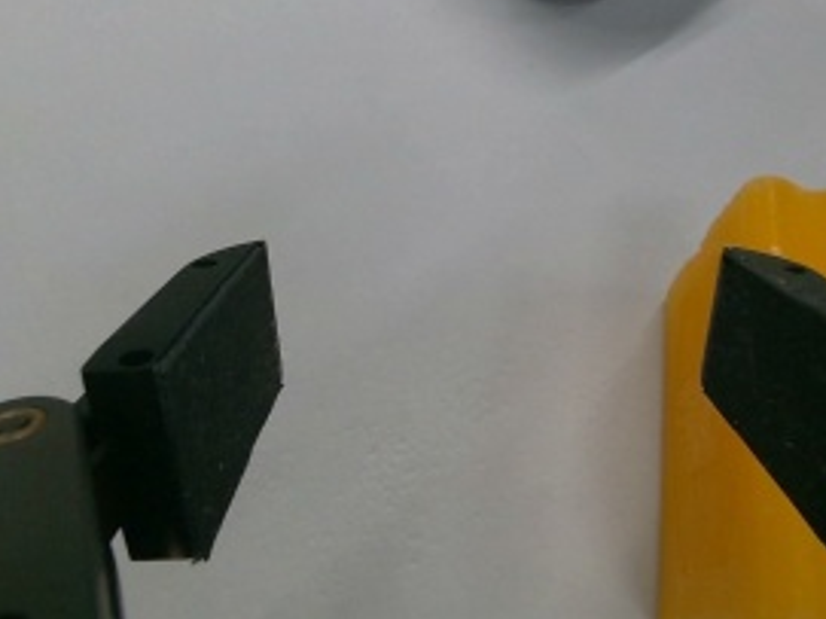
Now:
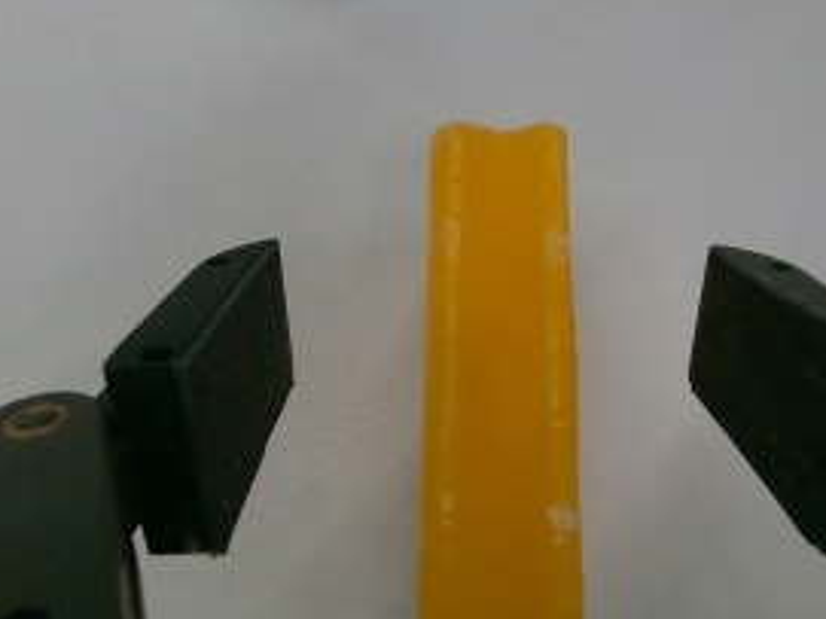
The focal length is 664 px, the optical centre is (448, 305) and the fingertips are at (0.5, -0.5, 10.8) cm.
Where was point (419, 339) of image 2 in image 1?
[650, 371]
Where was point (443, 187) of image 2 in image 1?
[763, 222]
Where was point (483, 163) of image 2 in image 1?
[793, 210]
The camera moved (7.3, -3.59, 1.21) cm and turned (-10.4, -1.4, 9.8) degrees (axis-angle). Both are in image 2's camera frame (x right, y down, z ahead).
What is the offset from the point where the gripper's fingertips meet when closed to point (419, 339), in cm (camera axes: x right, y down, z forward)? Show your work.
Match in image 1: (650, 371)
Lens distortion: small
Corrected for the turn = (650, 371) rotated by (10.4, 1.4, -9.8) degrees = (667, 214)
Disparity in x = 667 - 419 = 248 px
Pixels from centre = 667 - 448 = 219 px
Depth = (focal length × move right - pixels from centre × move ahead) / disparity = (664 × 7.3 - 219 × 1.21) / 248 = (4847.2 - 264.99) / 248 = 4582.21 / 248 = 18.5 cm
Right of the camera = (x - centre x) × depth / focal length = (419 - 448) × 18.5 / 664 = -0.8 cm
Down from the camera = (y - centre y) × depth / focal length = (339 - 305) × 18.5 / 664 = 0.9 cm
From the fingertips = (right, down, depth) - fingertips = (-0.8, 0.9, 18.5) - (0.5, -0.5, 10.8) = (-1.3, 1.4, 7.7) cm
Would closing now pinch that exact spot? no
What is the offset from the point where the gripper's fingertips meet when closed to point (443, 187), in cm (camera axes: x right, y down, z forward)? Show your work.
Match in image 1: (763, 222)
Lens distortion: small
Corrected for the turn = (763, 222) rotated by (10.4, 1.4, -9.8) degrees = (768, 36)
Disparity in x = 768 - 443 = 325 px
Pixels from centre = 768 - 448 = 320 px
Depth = (focal length × move right - pixels from centre × move ahead) / disparity = (664 × 7.3 - 320 × 1.21) / 325 = (4847.2 - 387.2) / 325 = 4460 / 325 = 13.7 cm
Right of the camera = (x - centre x) × depth / focal length = (443 - 448) × 13.7 / 664 = -0.1 cm
Down from the camera = (y - centre y) × depth / focal length = (187 - 305) × 13.7 / 664 = -2.4 cm
From the fingertips = (right, down, depth) - fingertips = (-0.1, -2.4, 13.7) - (0.5, -0.5, 10.8) = (-0.6, -1.9, 2.9) cm
Would closing now pinch that exact spot? no
